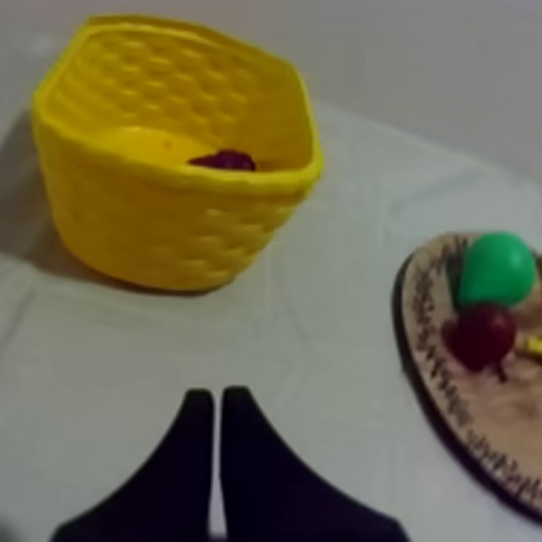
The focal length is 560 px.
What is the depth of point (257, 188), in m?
0.322
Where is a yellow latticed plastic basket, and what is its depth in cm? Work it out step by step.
Pixel: (153, 216)
Opposite edges: (32, 100), (296, 209)
Span in pixels = sqrt((296 - 32)^2 + (209 - 100)^2) = 286 px
Real span: about 17.9 cm
Distance = focal length * real span / span in pixels = 560 * 17.9 / 286 = 35.0 cm
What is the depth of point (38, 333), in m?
0.348
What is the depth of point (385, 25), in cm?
59.6
